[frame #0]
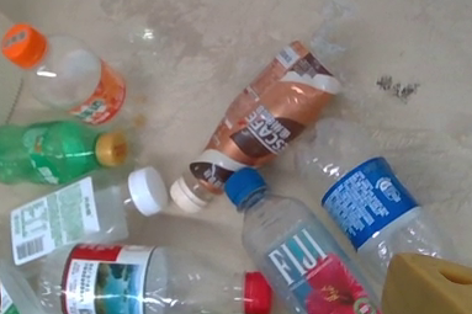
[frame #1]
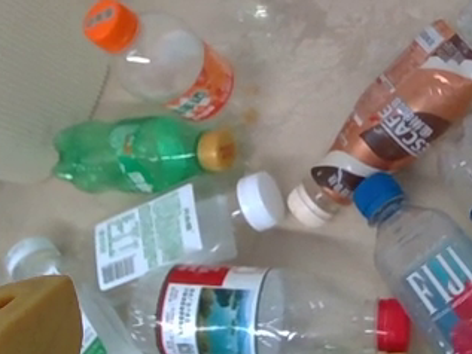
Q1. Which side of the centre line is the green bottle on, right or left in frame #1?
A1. left

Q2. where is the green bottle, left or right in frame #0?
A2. left

